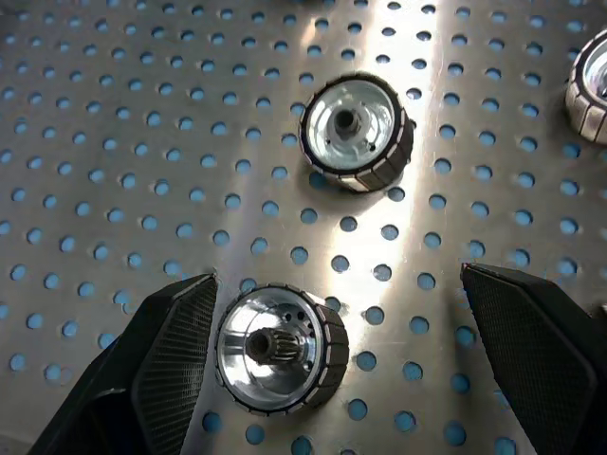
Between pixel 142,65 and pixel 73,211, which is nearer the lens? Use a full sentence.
Weighing pixel 73,211 against pixel 142,65 for camera distance, the nearer is pixel 73,211.

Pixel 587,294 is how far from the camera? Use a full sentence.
Along the camera's viewing axis, pixel 587,294 is 12.2 centimeters out.

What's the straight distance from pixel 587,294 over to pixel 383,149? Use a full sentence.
Pixel 383,149 lies at a distance from pixel 587,294 of about 8.3 centimeters.

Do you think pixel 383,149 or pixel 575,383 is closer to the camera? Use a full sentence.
Pixel 383,149 and pixel 575,383 differ in depth, and the closer of them is pixel 575,383.

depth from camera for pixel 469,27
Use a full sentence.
Pixel 469,27 appears at a camera distance of 16.3 centimeters.

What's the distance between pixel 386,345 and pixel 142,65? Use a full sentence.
The distance of pixel 386,345 from pixel 142,65 is about 17.5 centimeters.

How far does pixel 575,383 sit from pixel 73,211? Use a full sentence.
The direct distance between pixel 73,211 and pixel 575,383 works out to 18.1 centimeters.

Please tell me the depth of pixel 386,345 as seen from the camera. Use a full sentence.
The distance from the camera to pixel 386,345 comes out to 12.4 centimeters.

